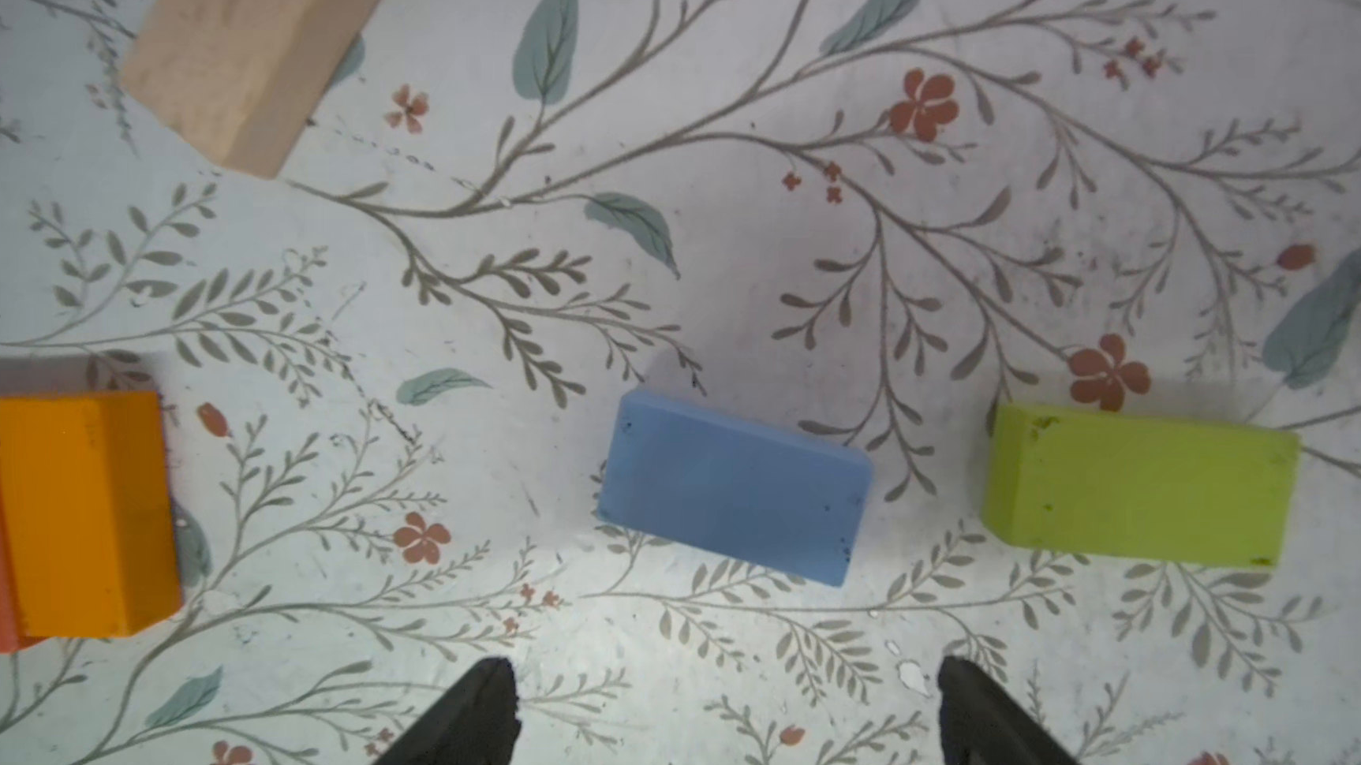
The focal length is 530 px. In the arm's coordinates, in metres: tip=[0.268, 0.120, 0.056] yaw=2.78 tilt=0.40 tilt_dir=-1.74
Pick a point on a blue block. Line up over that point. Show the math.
Blue block: at (734, 482)
Spot straight below the gripper: (736, 581)
Error right in the picture ≈ 0.001 m
Error up in the picture ≈ 0.028 m
Picture right, in the arm's axes = (cos(yaw), sin(yaw)) = (cos(2.78), sin(2.78)) = (-0.935, 0.354)
Picture up, in the arm's axes = (-sin(yaw), cos(yaw)) = (-0.354, -0.935)
Move = error right · picture right + error up · picture up = 0.001 · (-0.935, 0.354) + 0.028 · (-0.354, -0.935) = (-0.011, -0.026) m
Goal = tip + move = (0.268, 0.120) + (-0.011, -0.026) = (0.257, 0.094) m
Length of the move = √((-0.011)² + (-0.026)²) = 0.028 m
Already lined up (within 0.02 m)? 0.028 ≥ 0.02, so no
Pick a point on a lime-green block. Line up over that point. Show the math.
Lime-green block: at (1140, 482)
Spot straight below the gripper: (736, 581)
Error right in the picture ≈ 0.092 m
Error up in the picture ≈ 0.028 m
Picture right, in the arm's axes = (cos(yaw), sin(yaw)) = (cos(2.78), sin(2.78)) = (-0.935, 0.354)
Picture up, in the arm's axes = (-sin(yaw), cos(yaw)) = (-0.354, -0.935)
Move = error right · picture right + error up · picture up = 0.092 · (-0.935, 0.354) + 0.028 · (-0.354, -0.935) = (-0.096, 0.006) m
Goal = tip + move = (0.268, 0.120) + (-0.096, 0.006) = (0.172, 0.126) m
Length of the move = √((-0.096)² + 0.006²) = 0.096 m
Already lined up (within 0.02 m)? 0.096 ≥ 0.02, so no
